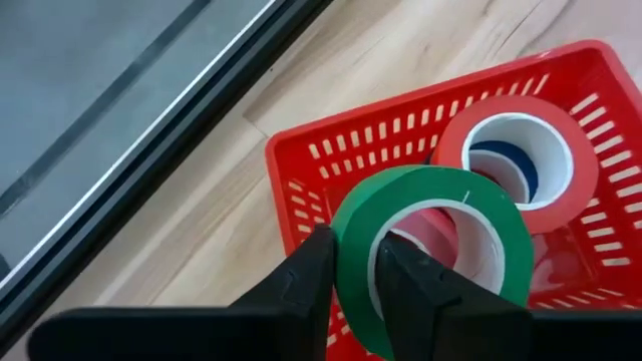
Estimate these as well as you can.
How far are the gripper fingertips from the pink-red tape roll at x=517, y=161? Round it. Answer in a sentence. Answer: The Euclidean distance from the gripper fingertips to the pink-red tape roll at x=517, y=161 is 4 inches.
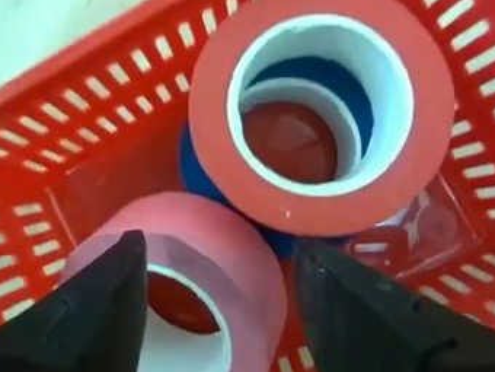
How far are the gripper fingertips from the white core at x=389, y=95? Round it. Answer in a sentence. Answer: The Euclidean distance from the gripper fingertips to the white core at x=389, y=95 is 2 inches.
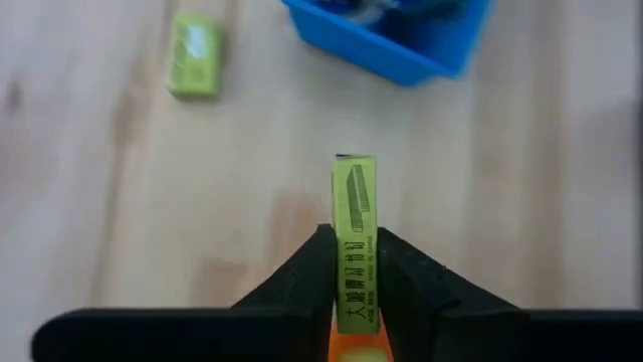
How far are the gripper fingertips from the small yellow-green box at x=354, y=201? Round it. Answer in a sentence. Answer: The Euclidean distance from the gripper fingertips to the small yellow-green box at x=354, y=201 is 1 inch.
